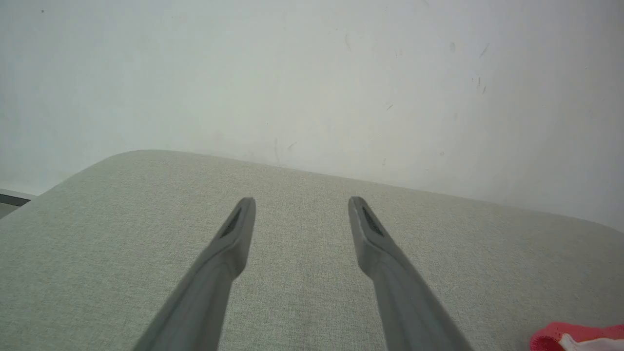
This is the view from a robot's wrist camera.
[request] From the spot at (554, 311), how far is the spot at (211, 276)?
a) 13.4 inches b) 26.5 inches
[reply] a) 13.4 inches
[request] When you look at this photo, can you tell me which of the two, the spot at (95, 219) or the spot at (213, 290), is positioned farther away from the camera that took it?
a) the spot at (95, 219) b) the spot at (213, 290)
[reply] a) the spot at (95, 219)
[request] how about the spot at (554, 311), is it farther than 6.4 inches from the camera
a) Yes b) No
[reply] a) Yes
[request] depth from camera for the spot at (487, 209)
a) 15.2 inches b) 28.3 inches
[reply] a) 15.2 inches
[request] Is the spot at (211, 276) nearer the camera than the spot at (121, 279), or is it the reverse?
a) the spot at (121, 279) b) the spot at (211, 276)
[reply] b) the spot at (211, 276)
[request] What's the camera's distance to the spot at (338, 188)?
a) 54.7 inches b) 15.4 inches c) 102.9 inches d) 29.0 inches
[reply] b) 15.4 inches
